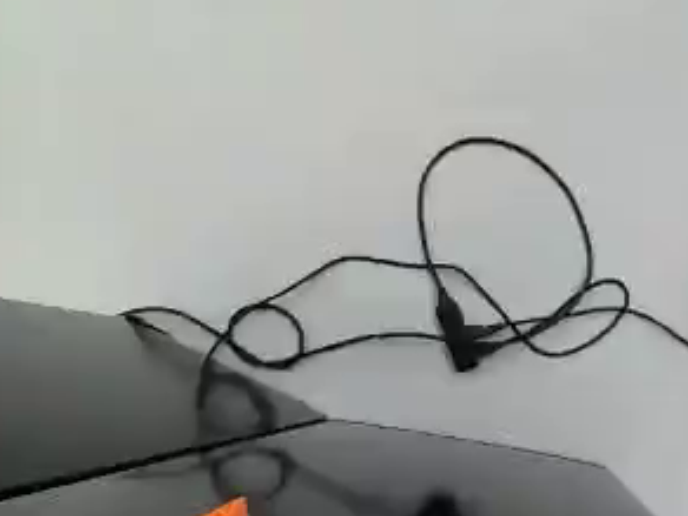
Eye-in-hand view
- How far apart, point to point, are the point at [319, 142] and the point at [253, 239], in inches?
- A straight line from the point at [319, 142] to the point at [253, 239] would be 8.0 inches long.
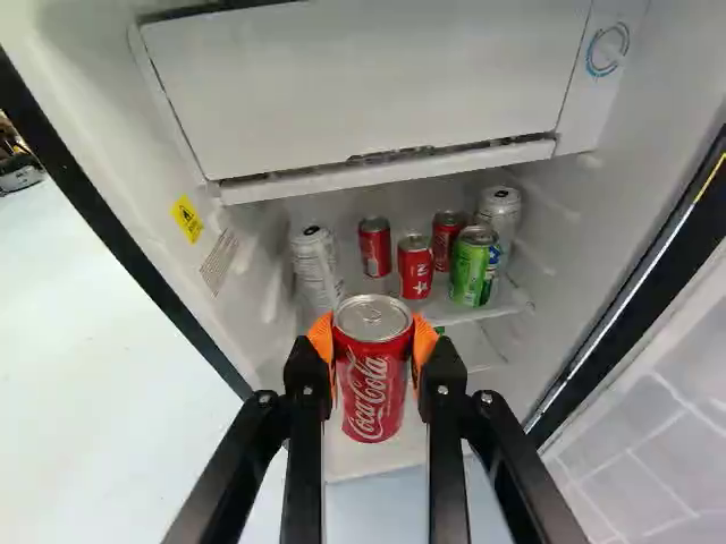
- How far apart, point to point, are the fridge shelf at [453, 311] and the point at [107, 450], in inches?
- A straight line from the fridge shelf at [453, 311] to the point at [107, 450] would be 37.4 inches long.
